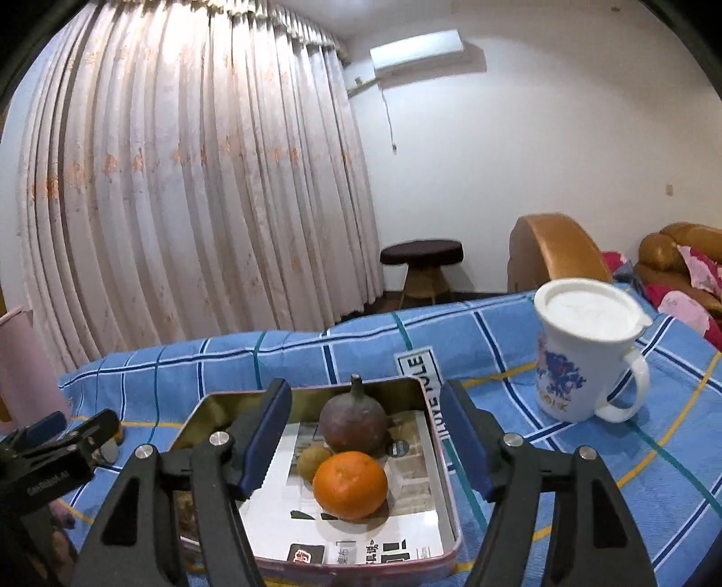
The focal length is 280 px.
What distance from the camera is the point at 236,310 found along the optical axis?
50.59 inches

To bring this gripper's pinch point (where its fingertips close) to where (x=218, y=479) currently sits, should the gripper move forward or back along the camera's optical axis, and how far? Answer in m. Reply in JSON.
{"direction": "back", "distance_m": 0.077}

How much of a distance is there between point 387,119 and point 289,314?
73.59 inches

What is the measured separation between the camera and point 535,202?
1810 mm

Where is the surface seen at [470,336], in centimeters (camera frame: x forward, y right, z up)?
(25.7, 10.4, -2.5)

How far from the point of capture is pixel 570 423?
0.175 m

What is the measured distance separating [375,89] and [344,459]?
2.730 meters

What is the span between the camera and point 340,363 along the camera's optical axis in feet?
0.851

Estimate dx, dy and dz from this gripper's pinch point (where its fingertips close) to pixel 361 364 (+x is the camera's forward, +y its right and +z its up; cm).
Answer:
(12.7, -0.3, -1.4)

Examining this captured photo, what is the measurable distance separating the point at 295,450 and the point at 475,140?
239.5 centimetres

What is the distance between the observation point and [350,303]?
7.109 ft

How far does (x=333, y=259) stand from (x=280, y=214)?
59.5 cm

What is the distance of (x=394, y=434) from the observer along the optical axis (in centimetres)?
21.3

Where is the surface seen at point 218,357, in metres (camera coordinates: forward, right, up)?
(0.276, -0.162, -0.052)

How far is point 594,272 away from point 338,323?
168.4 cm

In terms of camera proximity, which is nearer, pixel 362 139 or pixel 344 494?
pixel 344 494

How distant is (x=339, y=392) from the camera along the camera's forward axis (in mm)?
223

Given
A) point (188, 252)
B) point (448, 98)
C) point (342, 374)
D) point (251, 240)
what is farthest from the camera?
point (448, 98)

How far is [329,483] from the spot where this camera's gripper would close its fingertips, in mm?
74

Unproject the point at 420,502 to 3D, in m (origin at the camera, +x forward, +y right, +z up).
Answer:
(0.149, 0.038, -0.127)

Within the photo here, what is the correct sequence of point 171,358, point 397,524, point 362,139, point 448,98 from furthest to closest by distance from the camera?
point 362,139 > point 448,98 > point 171,358 > point 397,524

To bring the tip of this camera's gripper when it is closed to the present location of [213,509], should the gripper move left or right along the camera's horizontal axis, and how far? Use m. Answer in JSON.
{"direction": "left", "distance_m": 0.034}

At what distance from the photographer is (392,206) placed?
2.343m

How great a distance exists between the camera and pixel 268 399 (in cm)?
9.0

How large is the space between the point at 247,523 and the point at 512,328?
0.967 ft

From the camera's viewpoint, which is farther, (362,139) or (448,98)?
(362,139)

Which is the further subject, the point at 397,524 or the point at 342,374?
the point at 342,374
